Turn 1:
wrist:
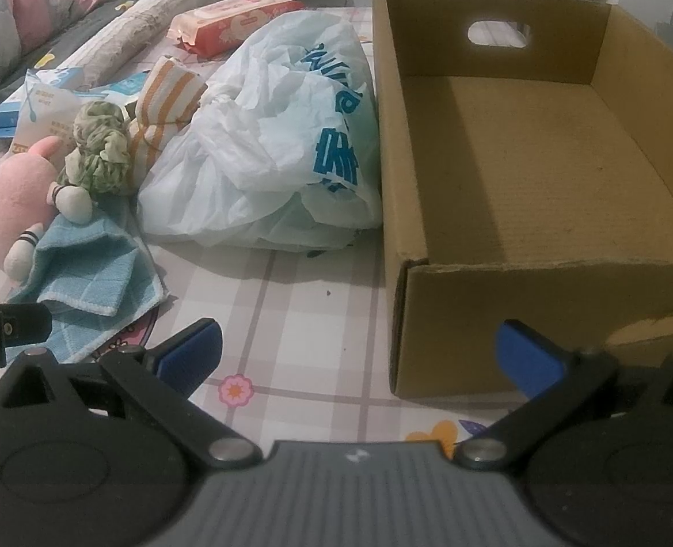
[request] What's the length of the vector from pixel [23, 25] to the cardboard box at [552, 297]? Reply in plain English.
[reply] I'd say 95.9 centimetres.
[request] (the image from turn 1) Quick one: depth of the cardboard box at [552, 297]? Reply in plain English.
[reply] It's roughly 14.7 centimetres from the lens.
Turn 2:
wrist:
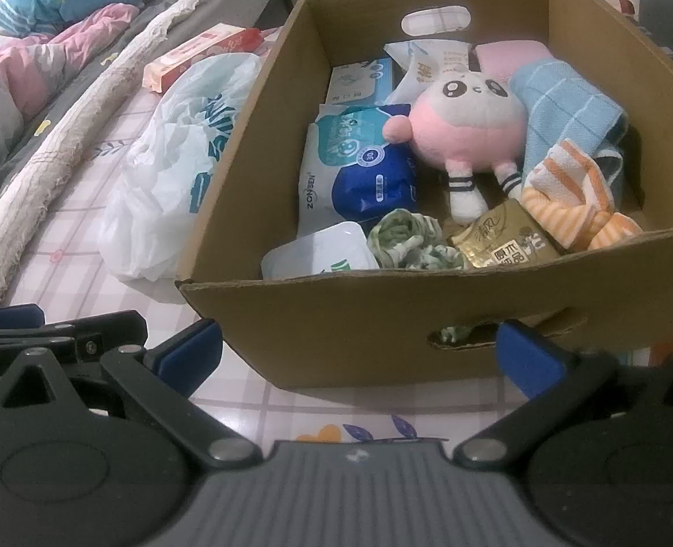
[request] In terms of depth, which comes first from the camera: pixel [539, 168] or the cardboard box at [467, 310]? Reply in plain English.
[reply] The cardboard box at [467, 310] is in front.
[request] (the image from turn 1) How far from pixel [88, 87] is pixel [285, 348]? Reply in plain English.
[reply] That's roughly 43.4 centimetres.
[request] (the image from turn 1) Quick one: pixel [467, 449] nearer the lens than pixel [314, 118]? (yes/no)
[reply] yes
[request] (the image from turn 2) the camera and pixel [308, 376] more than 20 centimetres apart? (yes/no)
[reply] yes
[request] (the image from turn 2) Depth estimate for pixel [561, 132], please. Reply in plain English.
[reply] Close to 25.1 centimetres.
